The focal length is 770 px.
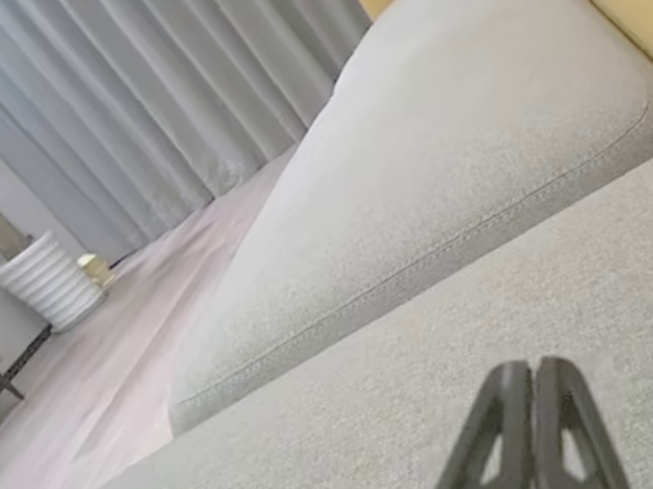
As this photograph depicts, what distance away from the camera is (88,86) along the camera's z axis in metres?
4.121

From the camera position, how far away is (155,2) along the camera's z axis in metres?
3.912

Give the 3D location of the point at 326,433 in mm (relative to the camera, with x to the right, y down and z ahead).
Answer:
(0, 88, 361)

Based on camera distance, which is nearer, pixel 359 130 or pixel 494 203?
pixel 494 203

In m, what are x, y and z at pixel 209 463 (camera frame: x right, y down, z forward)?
(-0.062, 0.119, 0.435)

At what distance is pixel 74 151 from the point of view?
4264mm

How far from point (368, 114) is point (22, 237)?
3.078 m

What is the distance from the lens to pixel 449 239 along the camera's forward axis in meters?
0.615

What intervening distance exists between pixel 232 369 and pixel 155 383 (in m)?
1.494

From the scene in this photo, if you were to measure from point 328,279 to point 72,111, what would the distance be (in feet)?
12.323

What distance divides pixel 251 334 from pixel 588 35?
472 mm

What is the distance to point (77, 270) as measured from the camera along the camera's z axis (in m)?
3.731

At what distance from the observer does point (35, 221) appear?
422.4cm

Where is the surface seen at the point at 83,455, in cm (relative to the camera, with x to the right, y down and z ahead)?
(-57.5, 51.7, 201.8)

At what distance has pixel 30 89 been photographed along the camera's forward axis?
4175 mm

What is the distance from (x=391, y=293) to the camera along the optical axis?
0.632 m

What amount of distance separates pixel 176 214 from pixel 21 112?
2.721 ft

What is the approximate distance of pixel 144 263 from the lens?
3.863 m

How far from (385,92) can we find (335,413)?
79.4 centimetres
